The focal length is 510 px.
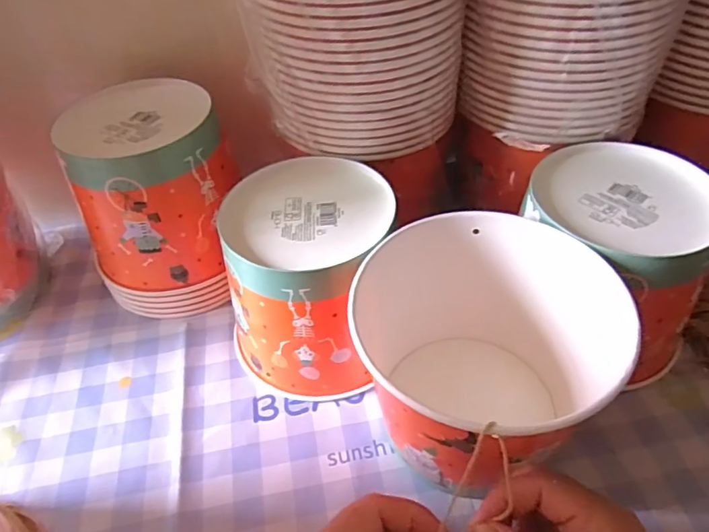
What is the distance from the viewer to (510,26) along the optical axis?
1.212ft

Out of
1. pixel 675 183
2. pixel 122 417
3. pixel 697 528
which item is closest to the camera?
pixel 697 528

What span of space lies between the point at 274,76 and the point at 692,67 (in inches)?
13.35

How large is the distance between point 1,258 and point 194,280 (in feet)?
0.538

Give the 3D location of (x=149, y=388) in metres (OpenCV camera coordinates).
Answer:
(-0.174, 0.104, 0.431)

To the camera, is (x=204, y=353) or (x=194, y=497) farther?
(x=204, y=353)

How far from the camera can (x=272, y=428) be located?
39.8cm

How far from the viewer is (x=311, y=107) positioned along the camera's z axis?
0.390 meters

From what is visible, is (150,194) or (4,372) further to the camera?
(4,372)

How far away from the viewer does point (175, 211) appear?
1.376 feet

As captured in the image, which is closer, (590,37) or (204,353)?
(590,37)

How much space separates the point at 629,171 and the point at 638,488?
0.229m

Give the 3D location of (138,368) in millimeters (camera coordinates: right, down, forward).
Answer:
(-189, 90, 444)

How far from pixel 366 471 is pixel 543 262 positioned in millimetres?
195

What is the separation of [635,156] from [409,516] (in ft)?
1.030

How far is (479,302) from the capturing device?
0.391 metres

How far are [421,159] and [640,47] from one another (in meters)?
0.178

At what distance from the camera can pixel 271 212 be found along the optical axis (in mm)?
386

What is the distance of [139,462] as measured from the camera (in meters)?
0.385

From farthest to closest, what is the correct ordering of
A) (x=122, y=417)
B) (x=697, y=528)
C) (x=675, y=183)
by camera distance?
(x=122, y=417), (x=675, y=183), (x=697, y=528)

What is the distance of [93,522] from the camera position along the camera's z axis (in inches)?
14.00

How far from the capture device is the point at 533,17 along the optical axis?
14.10 inches

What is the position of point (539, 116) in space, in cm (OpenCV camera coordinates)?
(14.5, -11.7, 39.6)
